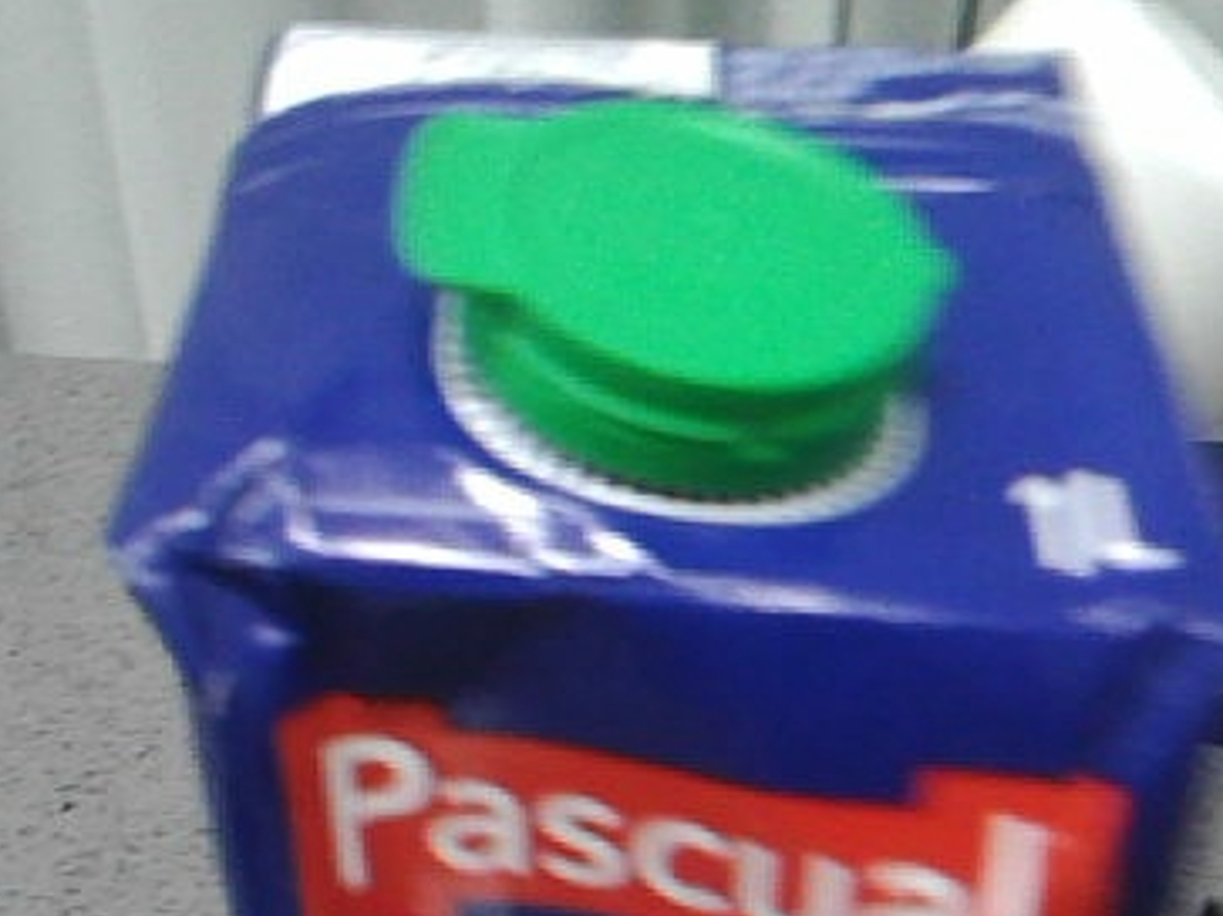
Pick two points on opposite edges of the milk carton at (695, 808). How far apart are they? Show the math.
Actual span: about 6.4 cm
Endpoints: (213, 808), (1184, 808)
Span in the image = 1184 - 213 = 971 px
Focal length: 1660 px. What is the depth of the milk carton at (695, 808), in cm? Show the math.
Distance from the camera = focal length * actual span / span in the image = 1660 * 6.4 / 971 = 10.9 cm
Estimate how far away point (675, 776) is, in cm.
11.0
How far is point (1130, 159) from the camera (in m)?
0.295
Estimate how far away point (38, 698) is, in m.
0.412
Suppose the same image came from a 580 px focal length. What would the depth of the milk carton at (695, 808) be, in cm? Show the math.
Distance from the camera = focal length * actual span / span in the image = 580 * 6.4 / 971 = 3.8 cm
